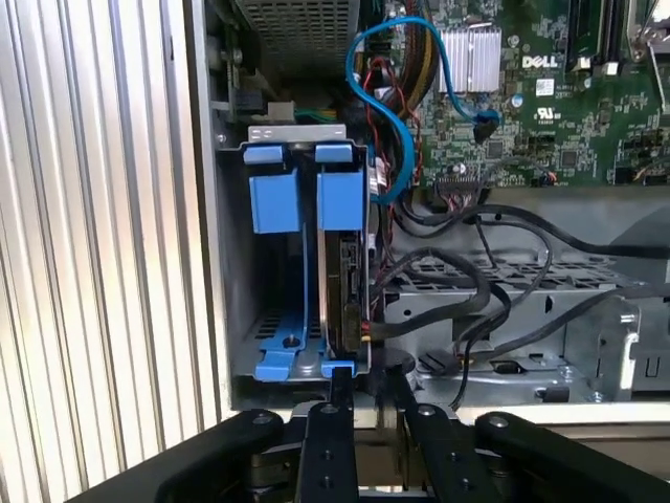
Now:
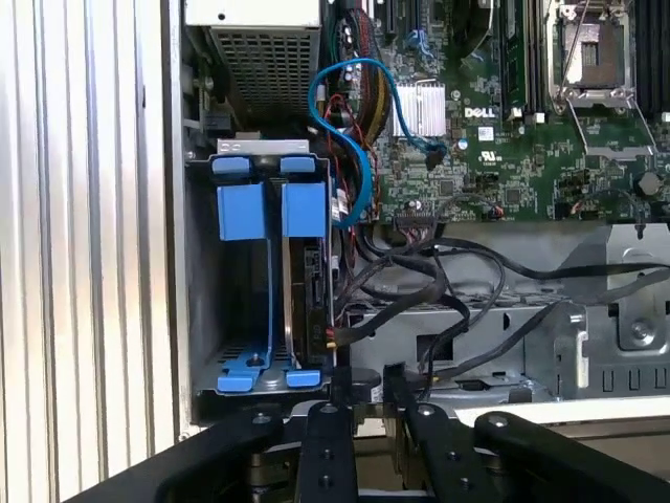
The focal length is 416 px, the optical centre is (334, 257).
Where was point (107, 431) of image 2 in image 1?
[156, 380]
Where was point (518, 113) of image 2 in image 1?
[586, 64]
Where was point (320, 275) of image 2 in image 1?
[357, 266]
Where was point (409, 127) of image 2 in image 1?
[458, 83]
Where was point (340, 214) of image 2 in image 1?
[379, 186]
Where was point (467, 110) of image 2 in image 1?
[525, 59]
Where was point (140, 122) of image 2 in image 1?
[170, 77]
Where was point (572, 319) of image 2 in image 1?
[622, 318]
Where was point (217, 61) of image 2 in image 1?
[245, 27]
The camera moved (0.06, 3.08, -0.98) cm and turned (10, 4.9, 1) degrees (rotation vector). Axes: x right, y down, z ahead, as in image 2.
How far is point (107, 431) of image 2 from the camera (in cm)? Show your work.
Match in image 1: (156, 380)
Lens distortion: small
With the camera's turn undone = (156, 380) rotated by (-10, -4.9, -1) degrees = (100, 476)
Parallax in y = 476 − 431 = 45 px
Pixels from centre = 476 − 257 = 219 px
Depth = (focal length × move down − pixels from centre × move ahead) / parallax = (416 × 3.08 − 219 × (-0.98)) / 45 = (1281.28 − (-214.62)) / 45 = 1495.9 / 45 = 33.2 cm
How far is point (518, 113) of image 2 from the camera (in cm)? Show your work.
Match in image 1: (586, 64)
Lens distortion: small
With the camera's turn undone = (586, 64) rotated by (-10, -4.9, -1) degrees = (524, 149)
Parallax in y = 149 − 113 = 36 px
Pixels from centre = 149 − 257 = -108 px
Depth = (focal length × move down − pixels from centre × move ahead) / parallax = (416 × 3.08 − (-108) × (-0.98)) / 36 = (1281.28 − 105.84) / 36 = 1175.44 / 36 = 32.7 cm
